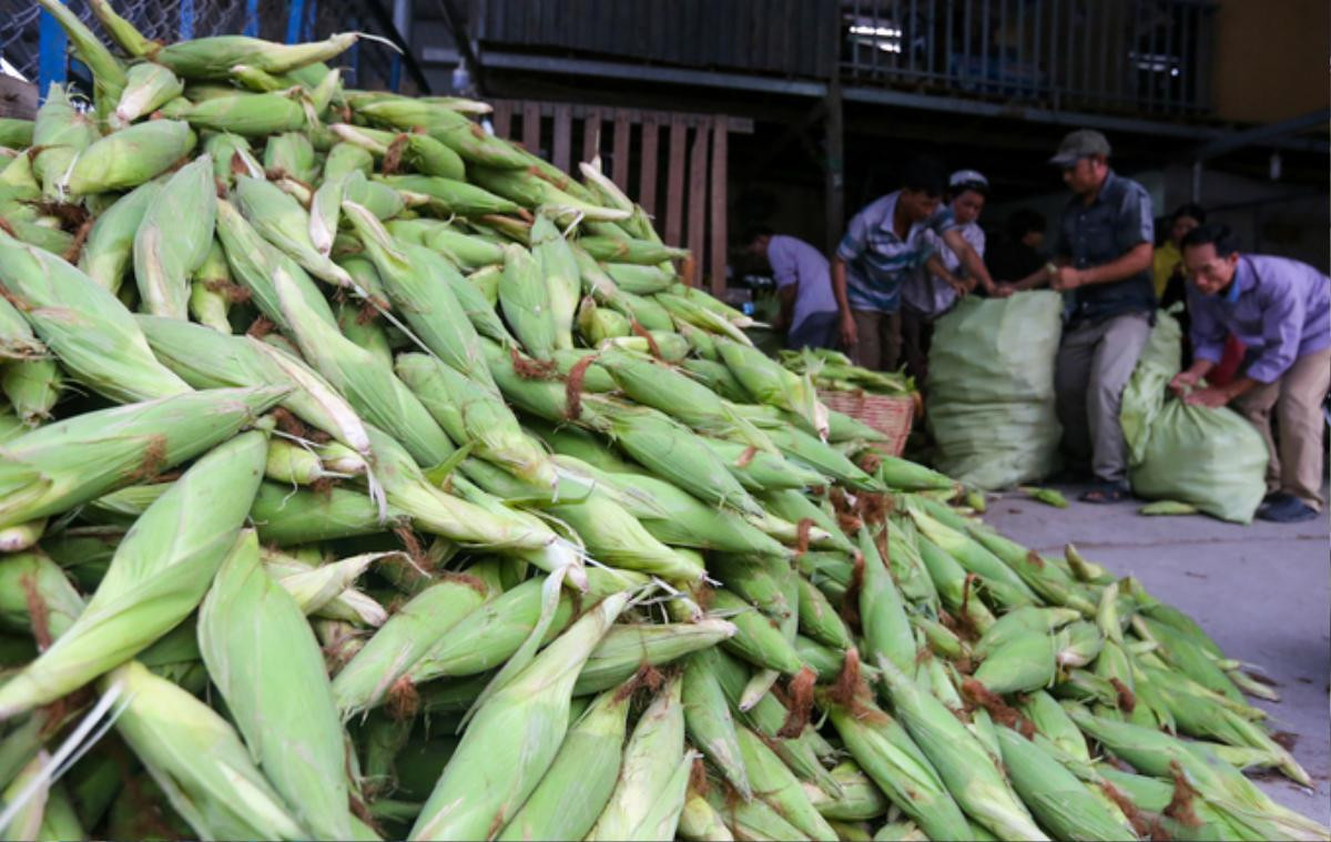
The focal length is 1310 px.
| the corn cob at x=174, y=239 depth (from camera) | 1.75 m |
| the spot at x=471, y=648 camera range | 1.54 m |
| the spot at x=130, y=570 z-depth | 1.45 m |
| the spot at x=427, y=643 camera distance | 1.53 m |
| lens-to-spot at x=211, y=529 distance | 1.49 m |
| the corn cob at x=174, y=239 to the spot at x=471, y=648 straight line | 0.70 m |
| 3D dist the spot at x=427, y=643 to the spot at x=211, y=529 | 0.28 m |
